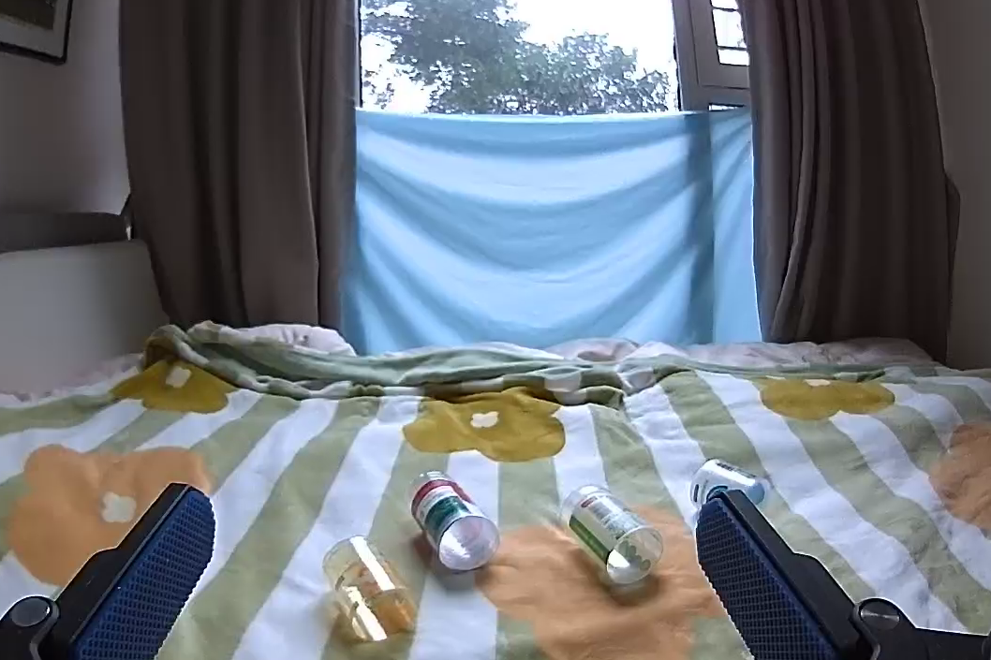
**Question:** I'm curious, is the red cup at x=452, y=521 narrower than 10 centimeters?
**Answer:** yes

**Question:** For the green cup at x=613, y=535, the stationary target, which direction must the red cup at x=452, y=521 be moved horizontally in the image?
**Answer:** right

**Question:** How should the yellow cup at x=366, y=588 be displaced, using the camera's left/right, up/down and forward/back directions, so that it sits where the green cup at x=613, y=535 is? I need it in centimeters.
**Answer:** right by 22.3 centimeters, then up by 3.1 centimeters, then forward by 4.2 centimeters

